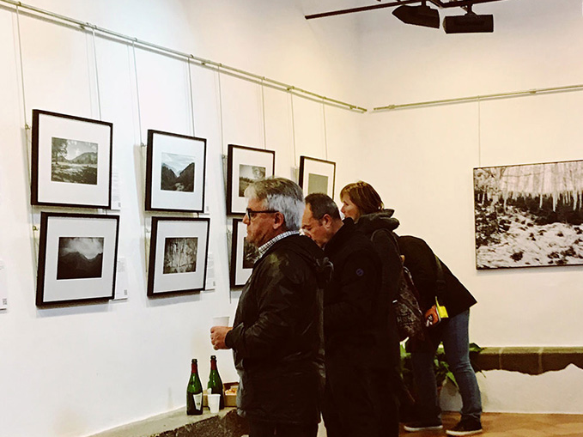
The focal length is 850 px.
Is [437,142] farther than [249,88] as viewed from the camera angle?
Yes

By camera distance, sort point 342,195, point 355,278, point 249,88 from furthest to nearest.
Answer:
point 249,88
point 342,195
point 355,278

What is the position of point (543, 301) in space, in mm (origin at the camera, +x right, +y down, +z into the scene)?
(2219, 732, 7480)

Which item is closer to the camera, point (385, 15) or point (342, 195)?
point (342, 195)

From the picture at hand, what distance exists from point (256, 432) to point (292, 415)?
169mm

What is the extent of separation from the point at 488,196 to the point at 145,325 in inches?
154

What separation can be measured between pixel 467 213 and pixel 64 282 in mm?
4490

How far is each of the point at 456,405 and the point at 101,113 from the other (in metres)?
4.30

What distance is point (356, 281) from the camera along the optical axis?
13.3 feet

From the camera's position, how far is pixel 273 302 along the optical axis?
3.16 metres

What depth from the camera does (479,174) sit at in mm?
7755

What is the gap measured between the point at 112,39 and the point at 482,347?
4.53m

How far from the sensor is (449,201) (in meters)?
7.90

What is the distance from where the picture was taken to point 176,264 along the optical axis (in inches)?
204

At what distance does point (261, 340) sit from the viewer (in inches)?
123

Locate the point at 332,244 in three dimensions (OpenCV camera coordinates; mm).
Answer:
(202, 126, 4155)

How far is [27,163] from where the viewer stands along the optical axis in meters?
4.16

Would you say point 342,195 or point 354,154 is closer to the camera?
point 342,195

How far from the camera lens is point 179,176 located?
521 cm

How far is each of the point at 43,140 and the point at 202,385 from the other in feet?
6.33

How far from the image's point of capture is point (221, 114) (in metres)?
5.81

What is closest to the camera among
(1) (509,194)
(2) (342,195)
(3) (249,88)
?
(2) (342,195)

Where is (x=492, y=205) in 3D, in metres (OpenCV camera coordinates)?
(1.82, -0.12, 7.70)
